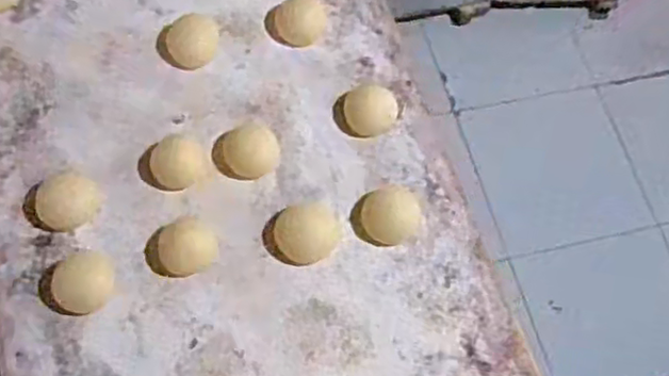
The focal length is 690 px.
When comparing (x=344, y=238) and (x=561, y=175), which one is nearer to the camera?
(x=344, y=238)

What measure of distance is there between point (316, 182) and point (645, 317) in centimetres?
133.2

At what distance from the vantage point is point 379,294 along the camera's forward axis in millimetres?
583

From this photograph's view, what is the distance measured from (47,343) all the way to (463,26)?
152.8 cm

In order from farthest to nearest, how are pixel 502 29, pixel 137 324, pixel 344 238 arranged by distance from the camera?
pixel 502 29 > pixel 344 238 > pixel 137 324

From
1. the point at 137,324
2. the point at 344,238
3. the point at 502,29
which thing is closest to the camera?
the point at 137,324

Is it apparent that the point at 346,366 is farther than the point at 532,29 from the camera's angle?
No

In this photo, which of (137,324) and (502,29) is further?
(502,29)

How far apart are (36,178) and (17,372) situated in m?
0.168

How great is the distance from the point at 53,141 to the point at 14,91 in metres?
0.066

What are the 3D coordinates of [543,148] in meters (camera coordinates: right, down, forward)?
(0.542, -0.097, 1.902)

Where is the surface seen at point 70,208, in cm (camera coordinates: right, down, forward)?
(-22.7, 1.8, 56.9)

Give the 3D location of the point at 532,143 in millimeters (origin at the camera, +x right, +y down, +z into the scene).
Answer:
(517, -112, 1920)

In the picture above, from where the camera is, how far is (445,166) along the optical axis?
2.109 feet

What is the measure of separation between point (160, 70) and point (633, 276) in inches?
56.29

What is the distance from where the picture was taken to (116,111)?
24.18 inches

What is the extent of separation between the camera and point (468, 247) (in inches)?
24.13

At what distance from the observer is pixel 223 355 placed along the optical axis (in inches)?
21.35

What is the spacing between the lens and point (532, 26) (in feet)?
6.231

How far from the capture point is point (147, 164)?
23.38 inches

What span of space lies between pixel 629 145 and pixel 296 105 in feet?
4.470

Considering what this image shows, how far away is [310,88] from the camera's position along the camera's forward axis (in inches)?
26.10

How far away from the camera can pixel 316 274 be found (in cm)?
58.1
